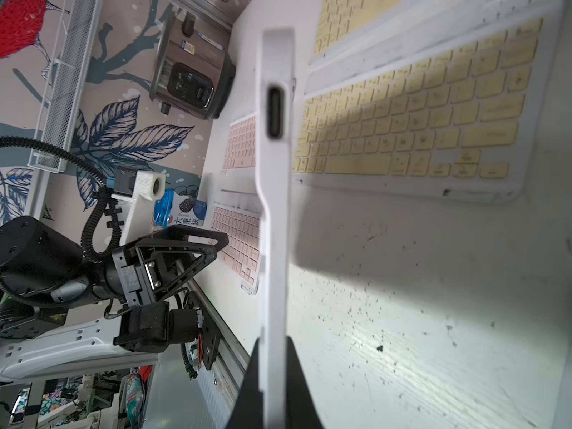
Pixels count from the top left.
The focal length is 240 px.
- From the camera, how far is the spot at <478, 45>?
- Approximately 19.8 cm.
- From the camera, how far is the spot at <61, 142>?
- Approximately 54.4 cm.
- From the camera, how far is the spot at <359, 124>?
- Approximately 27.8 cm.
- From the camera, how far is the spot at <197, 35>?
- Approximately 56.8 cm.
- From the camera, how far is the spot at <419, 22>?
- Approximately 24.1 cm.
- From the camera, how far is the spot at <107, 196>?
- Approximately 27.7 cm.
